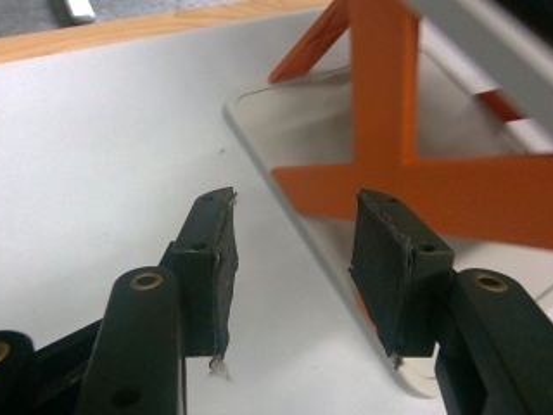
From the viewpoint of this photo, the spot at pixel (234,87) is 0.319 m away.
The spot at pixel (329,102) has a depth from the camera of 0.320 m.
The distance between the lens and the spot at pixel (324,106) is 0.317 m.
